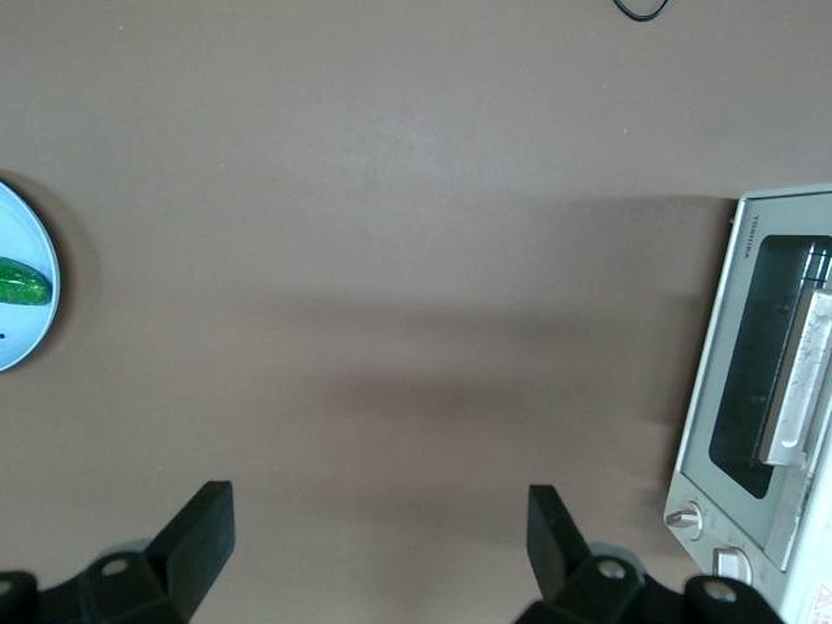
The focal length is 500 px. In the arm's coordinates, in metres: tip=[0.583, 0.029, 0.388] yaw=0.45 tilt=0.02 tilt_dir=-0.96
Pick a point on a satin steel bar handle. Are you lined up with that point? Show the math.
Satin steel bar handle: at (801, 371)
Where the gripper would land: (413, 306)
Offset right in the image: about 0.285 m
Offset up in the image: about -0.027 m
Image right, in the arm's axes = (cos(yaw), sin(yaw)) = (cos(0.45), sin(0.45)) = (0.900, 0.435)
Image up, in the arm's axes = (-sin(yaw), cos(yaw)) = (-0.435, 0.900)
Move = offset right * image right + offset up * image up = 0.285 * (0.900, 0.435) + (-0.027) * (-0.435, 0.900) = (0.268, 0.100) m
Target = tip + move = (0.583, 0.029) + (0.268, 0.100) = (0.851, 0.129) m
Distance to move = sqrt(0.268^2 + 0.100^2) = 0.286 m
Lined up (within 0.02 m)? 0.286 >= 0.02, so no
